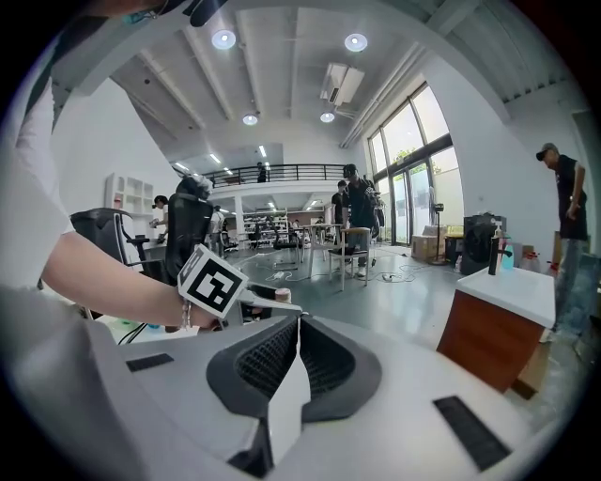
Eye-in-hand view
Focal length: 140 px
Input: Is the surface at (223,182) further back in the scene than the surface at (340,277)? True or false?
Output: True
Input: Is the surface at (311,124) further back in the scene than the surface at (379,134)? True or false?
Output: True
Input: What's the range from the camera to the surface at (283,177)?
Output: 589 centimetres
Input: I want to know how far the surface at (340,277) is from the surface at (223,182).
Output: 654 centimetres
Input: Let me know the depth of the surface at (292,150).
Output: 579 centimetres
